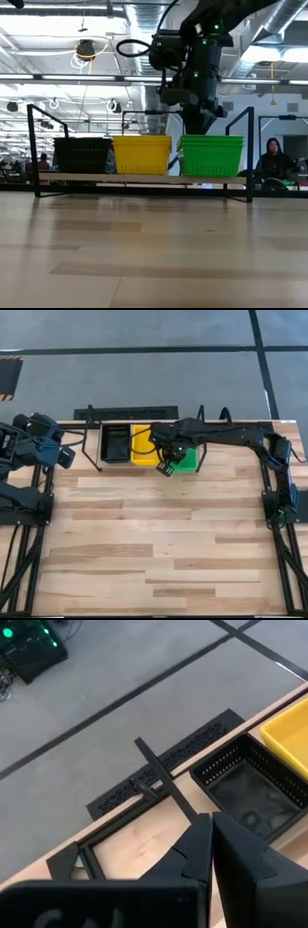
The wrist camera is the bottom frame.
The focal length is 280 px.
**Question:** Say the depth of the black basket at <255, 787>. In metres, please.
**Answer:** 0.44 metres.

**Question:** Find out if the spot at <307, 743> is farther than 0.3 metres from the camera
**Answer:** Yep.

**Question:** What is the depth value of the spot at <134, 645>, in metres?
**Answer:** 2.39 metres.

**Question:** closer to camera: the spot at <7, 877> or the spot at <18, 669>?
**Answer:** The spot at <7, 877>.

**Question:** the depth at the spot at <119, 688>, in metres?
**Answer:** 2.15 metres.

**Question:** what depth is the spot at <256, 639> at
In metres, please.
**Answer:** 2.01 metres.

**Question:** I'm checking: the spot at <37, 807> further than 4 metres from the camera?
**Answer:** Nope.

